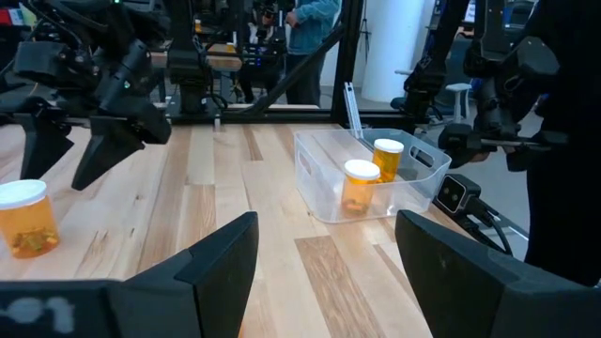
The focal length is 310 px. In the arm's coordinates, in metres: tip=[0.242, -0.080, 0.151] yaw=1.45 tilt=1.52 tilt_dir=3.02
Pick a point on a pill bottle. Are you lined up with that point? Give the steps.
Pill bottle: at (28, 224)
Where the gripper would land if it went straight down: below the picture
Error right in the picture ≈ -0.269 m
Error up in the picture ≈ 0.158 m
Picture right, in the arm's axes = (cos(yaw), sin(yaw)) = (cos(1.45), sin(1.45)) = (0.121, 0.993)
Picture up, in the arm's axes = (-sin(yaw), cos(yaw)) = (-0.993, 0.121)
Move = error right · picture right + error up · picture up = -0.269 · (0.121, 0.993) + 0.158 · (-0.993, 0.121) = (-0.189, -0.248) m
Goal = tip + move = (0.242, -0.080) + (-0.189, -0.248) = (0.053, -0.328) m
Distance to move = √((-0.189)² + (-0.248)²) = 0.312 m
Lined up (within 0.02 m)? 0.312 ≥ 0.02, so no
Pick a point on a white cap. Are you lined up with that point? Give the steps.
White cap: at (22, 192)
Where the gripper would land if it went straight down: below the picture
Error right in the picture ≈ -0.273 m
Error up in the picture ≈ 0.163 m
Picture right, in the arm's axes = (cos(yaw), sin(yaw)) = (cos(1.45), sin(1.45)) = (0.121, 0.993)
Picture up, in the arm's axes = (-sin(yaw), cos(yaw)) = (-0.993, 0.121)
Move = error right · picture right + error up · picture up = -0.273 · (0.121, 0.993) + 0.163 · (-0.993, 0.121) = (-0.195, -0.251) m
Goal = tip + move = (0.242, -0.080) + (-0.195, -0.251) = (0.047, -0.331) m
Distance to move = √((-0.195)² + (-0.251)²) = 0.318 m
Lined up (within 0.02 m)? 0.318 ≥ 0.02, so no
